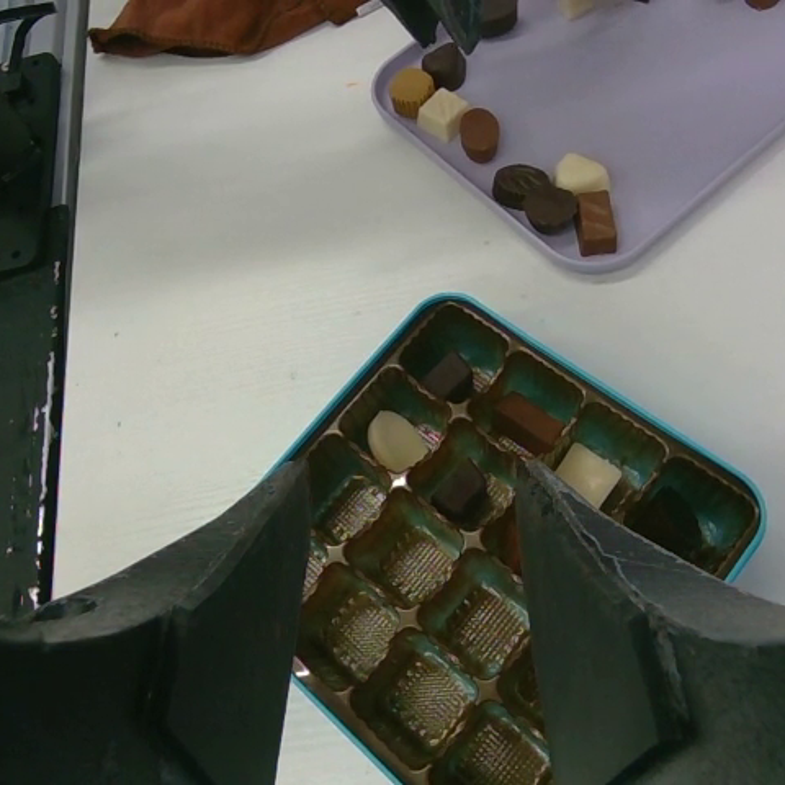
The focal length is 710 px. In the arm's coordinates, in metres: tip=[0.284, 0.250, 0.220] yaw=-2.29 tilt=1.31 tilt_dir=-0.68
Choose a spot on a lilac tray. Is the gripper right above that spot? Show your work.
Lilac tray: pixel (659, 89)
Spot straight below the gripper: (471, 603)
Gap right in the picture ≈ 0.126 m
Gap up in the picture ≈ 0.310 m
Picture right, in the arm's axes = (cos(yaw), sin(yaw)) = (cos(-2.29), sin(-2.29)) = (-0.659, -0.752)
Picture up, in the arm's axes = (-sin(yaw), cos(yaw)) = (0.752, -0.659)
Move = gap right * picture right + gap up * picture up = 0.126 * (-0.659, -0.752) + 0.310 * (0.752, -0.659) = (0.150, -0.299) m
New position = tip + move = (0.284, 0.250) + (0.150, -0.299) = (0.434, -0.049) m
Distance to move = sqrt(0.150^2 + (-0.299)^2) = 0.335 m
Lined up (within 0.02 m)? 0.335 >= 0.02, so no
